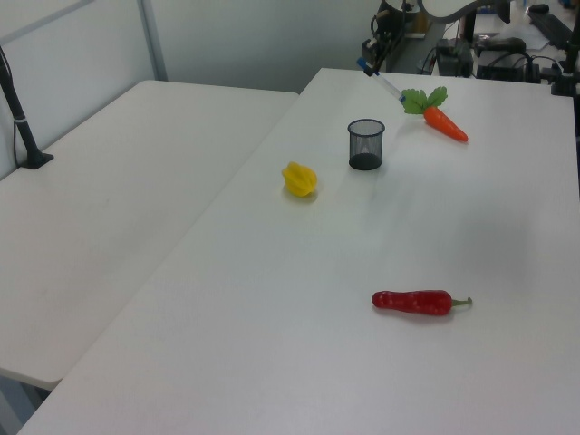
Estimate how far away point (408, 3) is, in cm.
106.3
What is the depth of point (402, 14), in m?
1.093
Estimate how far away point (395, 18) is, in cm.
109.9
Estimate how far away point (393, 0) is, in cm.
107.0
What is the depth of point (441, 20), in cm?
96.9
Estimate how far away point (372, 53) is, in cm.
115.1
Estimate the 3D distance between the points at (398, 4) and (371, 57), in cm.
12.5
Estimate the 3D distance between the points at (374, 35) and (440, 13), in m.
0.212
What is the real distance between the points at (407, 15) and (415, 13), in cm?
2.6
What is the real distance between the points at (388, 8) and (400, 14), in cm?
2.7
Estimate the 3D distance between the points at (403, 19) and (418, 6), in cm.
3.7
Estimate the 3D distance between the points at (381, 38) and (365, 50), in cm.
4.1
